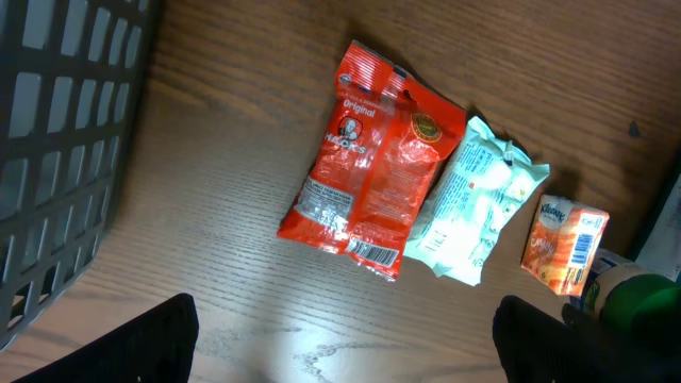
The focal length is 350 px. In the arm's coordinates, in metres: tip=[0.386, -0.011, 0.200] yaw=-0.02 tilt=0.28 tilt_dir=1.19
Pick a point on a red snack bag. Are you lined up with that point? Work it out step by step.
Red snack bag: pixel (396, 128)
Where the gripper would land: (317, 191)
Error right in the picture: about 0.058 m
Error up in the picture: about 0.049 m
Picture right, in the arm's axes = (cos(yaw), sin(yaw)) = (cos(-0.02), sin(-0.02)) = (1.000, -0.020)
Picture up, in the arm's axes = (-sin(yaw), cos(yaw)) = (0.020, 1.000)
Move = error right * picture right + error up * picture up = 0.058 * (1.000, -0.020) + 0.049 * (0.020, 1.000) = (0.059, 0.048) m
New position = tip + move = (0.386, -0.011) + (0.059, 0.048) = (0.445, 0.037) m
Distance to move = sqrt(0.059^2 + 0.048^2) = 0.076 m
Lined up (within 0.02 m)? 0.076 >= 0.02, so no
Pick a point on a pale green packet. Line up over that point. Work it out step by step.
Pale green packet: pixel (487, 184)
Where the gripper would land: (317, 191)
Error right in the picture: about 0.139 m
Error up in the picture: about 0.004 m
Picture right, in the arm's axes = (cos(yaw), sin(yaw)) = (cos(-0.02), sin(-0.02)) = (1.000, -0.020)
Picture up, in the arm's axes = (-sin(yaw), cos(yaw)) = (0.020, 1.000)
Move = error right * picture right + error up * picture up = 0.139 * (1.000, -0.020) + 0.004 * (0.020, 1.000) = (0.139, 0.001) m
New position = tip + move = (0.386, -0.011) + (0.139, 0.001) = (0.525, -0.010) m
Distance to move = sqrt(0.139^2 + 0.001^2) = 0.139 m
Already lined up (within 0.02 m)? 0.139 >= 0.02, so no
